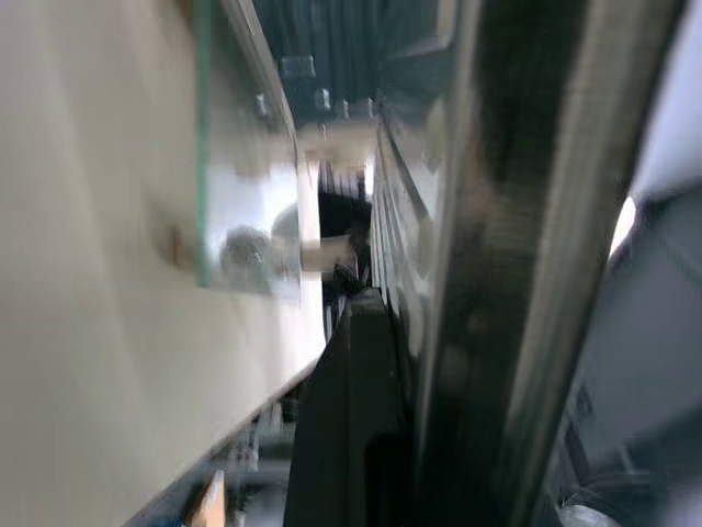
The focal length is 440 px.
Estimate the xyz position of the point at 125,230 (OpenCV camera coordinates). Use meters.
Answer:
(-0.082, -0.013, 0.156)

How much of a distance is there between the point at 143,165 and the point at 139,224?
2.3 centimetres

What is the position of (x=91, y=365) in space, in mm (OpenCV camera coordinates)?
(-84, 32, 138)

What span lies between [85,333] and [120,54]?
0.10m

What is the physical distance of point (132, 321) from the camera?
0.16m

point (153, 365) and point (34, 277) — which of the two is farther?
point (153, 365)

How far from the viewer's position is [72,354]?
0.13 meters

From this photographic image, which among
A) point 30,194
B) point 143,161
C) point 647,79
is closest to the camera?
point 647,79

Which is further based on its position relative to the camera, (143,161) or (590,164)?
(143,161)

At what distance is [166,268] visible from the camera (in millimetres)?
179

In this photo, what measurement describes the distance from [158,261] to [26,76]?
7.8 centimetres

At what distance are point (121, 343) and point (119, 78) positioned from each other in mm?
95

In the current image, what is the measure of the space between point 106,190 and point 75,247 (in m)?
0.03

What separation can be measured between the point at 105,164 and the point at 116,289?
0.142ft

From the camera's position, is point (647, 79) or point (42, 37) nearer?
point (647, 79)

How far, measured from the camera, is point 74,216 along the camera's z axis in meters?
0.13

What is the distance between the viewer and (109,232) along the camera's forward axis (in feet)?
0.48

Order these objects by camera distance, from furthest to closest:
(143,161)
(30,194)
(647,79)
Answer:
(143,161) → (30,194) → (647,79)

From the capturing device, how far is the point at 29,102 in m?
0.12

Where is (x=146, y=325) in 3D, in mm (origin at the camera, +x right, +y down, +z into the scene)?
(-80, 24, 167)

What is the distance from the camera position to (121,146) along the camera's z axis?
0.506 feet

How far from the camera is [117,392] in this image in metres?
0.15

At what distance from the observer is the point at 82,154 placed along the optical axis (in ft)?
0.45
